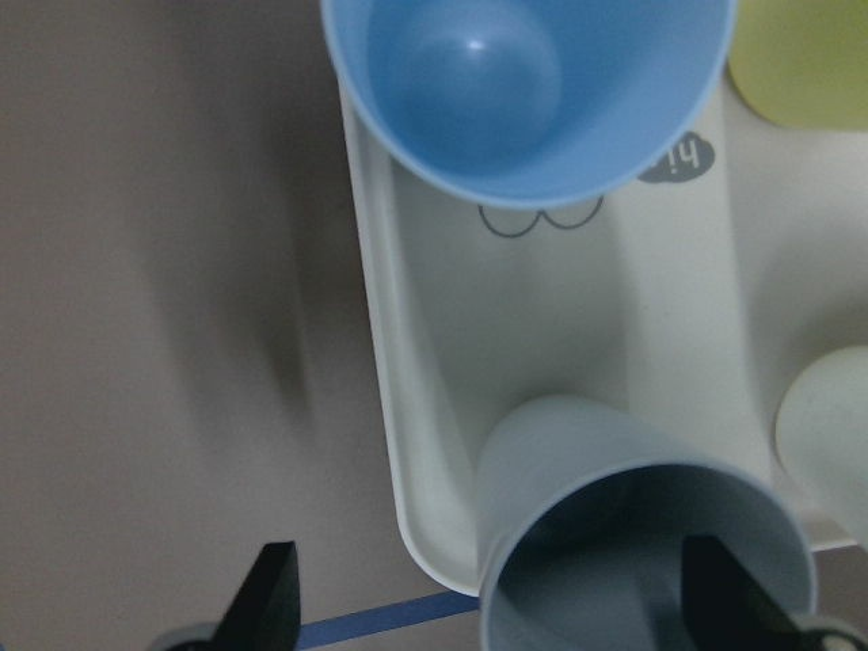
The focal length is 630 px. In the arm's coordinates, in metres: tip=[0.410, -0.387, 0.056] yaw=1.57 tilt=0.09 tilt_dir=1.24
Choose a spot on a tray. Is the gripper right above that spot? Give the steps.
Tray: pixel (408, 408)
Spot straight below the gripper: (486, 553)
Offset right in the image ≈ -0.017 m
Offset up in the image ≈ 0.023 m
Image right, in the arm's axes = (cos(yaw), sin(yaw)) = (cos(1.57), sin(1.57)) = (0.001, 1.000)
Image up, in the arm's axes = (-sin(yaw), cos(yaw)) = (-1.000, 0.001)
Move = offset right × image right + offset up × image up = -0.017 × (0.001, 1.000) + 0.023 × (-1.000, 0.001) = (-0.023, -0.017) m
Goal = tip + move = (0.410, -0.387) + (-0.023, -0.017) = (0.387, -0.404) m
Distance to move = √((-0.023)² + (-0.017)²) = 0.029 m
Lined up (within 0.02 m)? 0.029 ≥ 0.02, so no
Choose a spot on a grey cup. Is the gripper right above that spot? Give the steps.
Grey cup: pixel (610, 544)
Spot straight below the gripper: (486, 553)
Offset right in the image ≈ 0.048 m
Offset up in the image ≈ -0.022 m
Image right, in the arm's axes = (cos(yaw), sin(yaw)) = (cos(1.57), sin(1.57)) = (0.001, 1.000)
Image up, in the arm's axes = (-sin(yaw), cos(yaw)) = (-1.000, 0.001)
Move = offset right × image right + offset up × image up = 0.048 × (0.001, 1.000) + (-0.022) × (-1.000, 0.001) = (0.022, 0.048) m
Goal = tip + move = (0.410, -0.387) + (0.022, 0.048) = (0.432, -0.339) m
Distance to move = √(0.022² + 0.048²) = 0.053 m
Lined up (within 0.02 m)? 0.053 ≥ 0.02, so no
